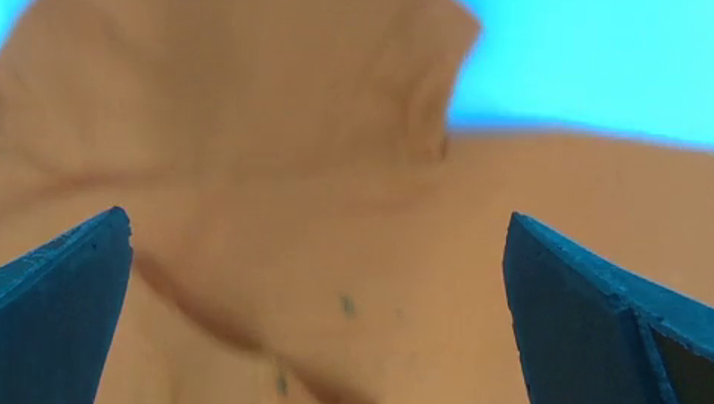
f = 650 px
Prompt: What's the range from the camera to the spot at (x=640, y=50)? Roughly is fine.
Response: 316 millimeters

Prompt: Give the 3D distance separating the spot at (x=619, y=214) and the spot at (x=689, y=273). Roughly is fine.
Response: 57 millimeters

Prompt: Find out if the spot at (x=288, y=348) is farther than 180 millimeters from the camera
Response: Yes

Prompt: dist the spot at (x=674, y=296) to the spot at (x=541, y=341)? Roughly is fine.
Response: 31 millimeters

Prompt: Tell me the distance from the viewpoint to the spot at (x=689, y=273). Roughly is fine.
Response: 356 millimeters

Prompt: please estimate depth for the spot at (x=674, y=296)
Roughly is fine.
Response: 103 millimeters

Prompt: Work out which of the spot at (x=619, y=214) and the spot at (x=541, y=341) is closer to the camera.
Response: The spot at (x=541, y=341)

